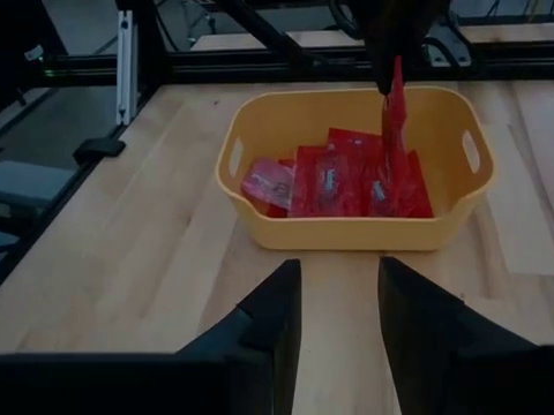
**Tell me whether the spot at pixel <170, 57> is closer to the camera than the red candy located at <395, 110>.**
No

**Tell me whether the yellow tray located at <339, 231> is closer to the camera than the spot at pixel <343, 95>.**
Yes

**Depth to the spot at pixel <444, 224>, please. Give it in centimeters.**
26.5 centimeters

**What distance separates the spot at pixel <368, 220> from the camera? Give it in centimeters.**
27.3 centimeters

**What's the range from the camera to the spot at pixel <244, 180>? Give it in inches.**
13.4 inches

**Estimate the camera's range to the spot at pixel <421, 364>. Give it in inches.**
2.8 inches

